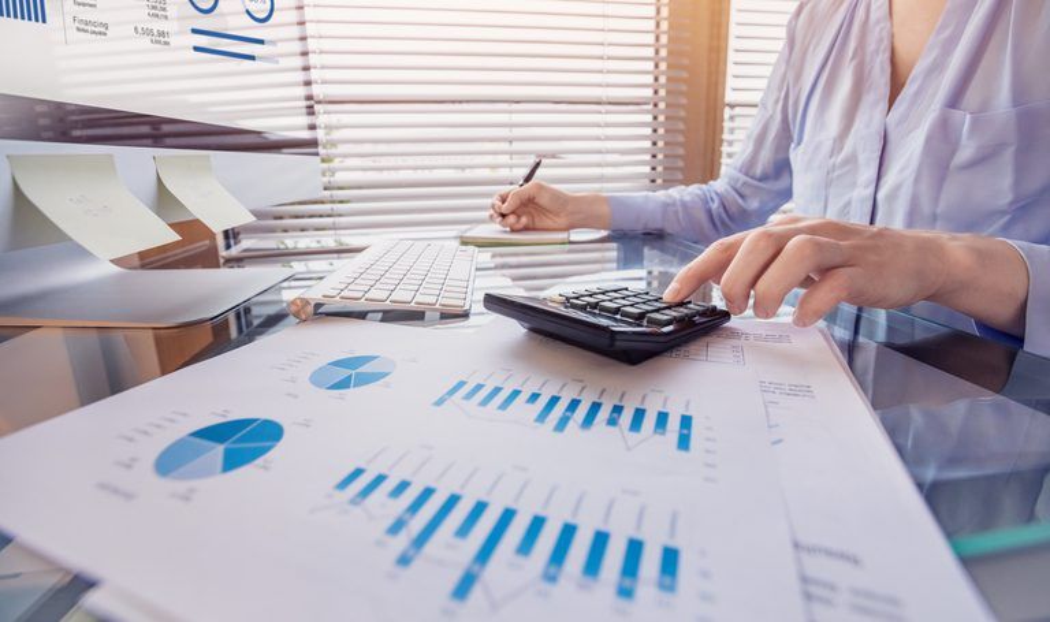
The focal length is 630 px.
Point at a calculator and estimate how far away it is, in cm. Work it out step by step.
Pixel: (613, 319)
Edges: (487, 308), (725, 321)
Size in the image = sqrt((725 - 487)**2 + (321 - 308)**2) = 238 px
Real size ~ 15.4 cm
Distance = focal length * real size / size in the image = 630 * 15.4 / 238 = 40.8 cm
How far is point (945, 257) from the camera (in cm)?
46.2
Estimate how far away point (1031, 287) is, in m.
0.46
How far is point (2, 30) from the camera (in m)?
0.40
